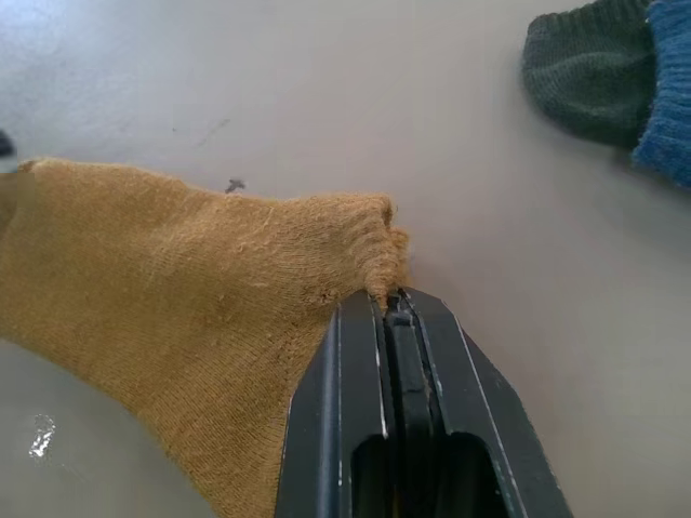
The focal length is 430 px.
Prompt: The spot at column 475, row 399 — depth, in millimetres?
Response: 61 mm.

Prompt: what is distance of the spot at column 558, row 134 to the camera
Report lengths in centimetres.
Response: 16.0 cm.

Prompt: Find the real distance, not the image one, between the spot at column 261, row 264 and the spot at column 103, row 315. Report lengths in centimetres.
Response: 5.6 cm.

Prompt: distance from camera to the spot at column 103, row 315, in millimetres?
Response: 128 mm.

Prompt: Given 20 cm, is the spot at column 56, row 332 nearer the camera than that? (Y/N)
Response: Y.

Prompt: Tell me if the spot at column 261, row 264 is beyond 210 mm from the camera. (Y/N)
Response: N.

